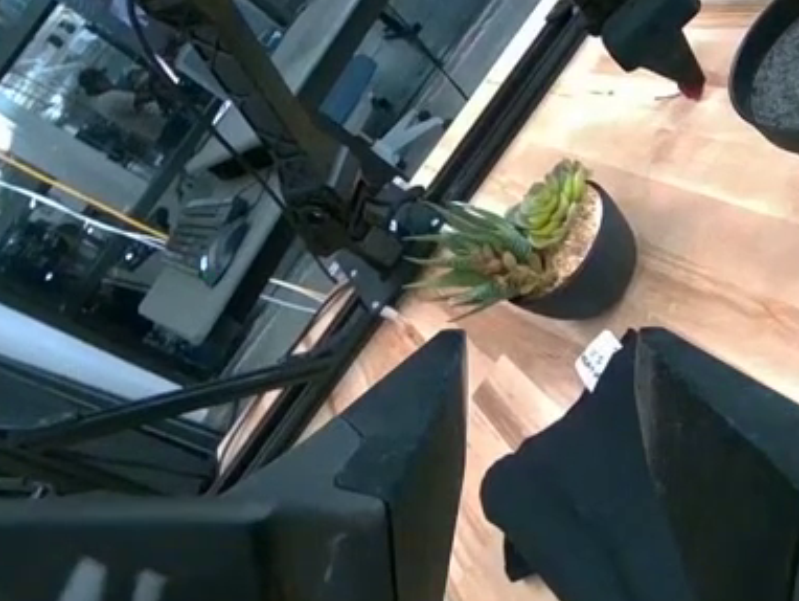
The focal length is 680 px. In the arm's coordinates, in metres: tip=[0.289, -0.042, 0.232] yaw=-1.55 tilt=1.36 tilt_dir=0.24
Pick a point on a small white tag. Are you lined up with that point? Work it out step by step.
Small white tag: pixel (601, 350)
Where the gripper would land if it went straight down: right of the picture
Error right in the picture ~ -0.144 m
Error up in the picture ~ 0.240 m
Picture right, in the arm's axes = (cos(yaw), sin(yaw)) = (cos(-1.55), sin(-1.55)) = (0.021, -1.000)
Picture up, in the arm's axes = (-sin(yaw), cos(yaw)) = (1.000, 0.021)
Move = error right * picture right + error up * picture up = -0.144 * (0.021, -1.000) + 0.240 * (1.000, 0.021) = (0.237, 0.149) m
Goal = tip + move = (0.289, -0.042) + (0.237, 0.149) = (0.526, 0.107) m
Distance to move = sqrt(0.237**2 + 0.149**2) = 0.280 m
Lined up (within 0.02 m)? 0.280 >= 0.02, so no
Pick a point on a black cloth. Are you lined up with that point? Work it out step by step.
Black cloth: pixel (569, 499)
Where the gripper would land if it went straight down: right of the picture
Error right in the picture ~ -0.174 m
Error up in the picture ~ 0.138 m
Picture right, in the arm's axes = (cos(yaw), sin(yaw)) = (cos(-1.55), sin(-1.55)) = (0.021, -1.000)
Picture up, in the arm's axes = (-sin(yaw), cos(yaw)) = (1.000, 0.021)
Move = error right * picture right + error up * picture up = -0.174 * (0.021, -1.000) + 0.138 * (1.000, 0.021) = (0.134, 0.177) m
Goal = tip + move = (0.289, -0.042) + (0.134, 0.177) = (0.423, 0.135) m
Distance to move = sqrt(0.134**2 + 0.177**2) = 0.222 m
Lined up (within 0.02 m)? 0.222 >= 0.02, so no
